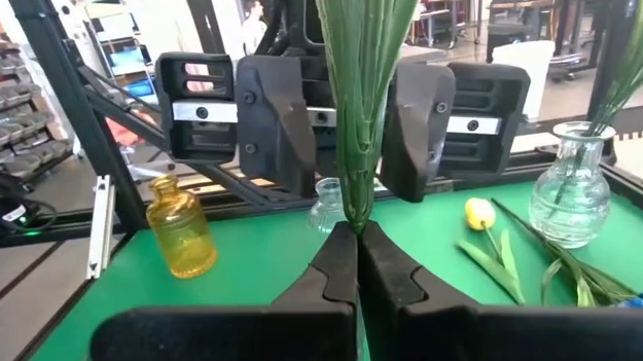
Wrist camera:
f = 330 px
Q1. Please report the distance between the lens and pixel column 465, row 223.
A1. 44.0 centimetres.

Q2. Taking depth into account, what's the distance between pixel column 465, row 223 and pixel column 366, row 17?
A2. 41.0 centimetres.

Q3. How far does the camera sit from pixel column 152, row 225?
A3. 40.3 centimetres.

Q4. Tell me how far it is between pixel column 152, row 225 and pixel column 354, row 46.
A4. 39.2 centimetres.

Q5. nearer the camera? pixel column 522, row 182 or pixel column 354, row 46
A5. Pixel column 354, row 46.

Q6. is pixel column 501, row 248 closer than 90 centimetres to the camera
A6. Yes.

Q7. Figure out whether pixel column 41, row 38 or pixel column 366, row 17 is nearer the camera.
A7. Pixel column 366, row 17.

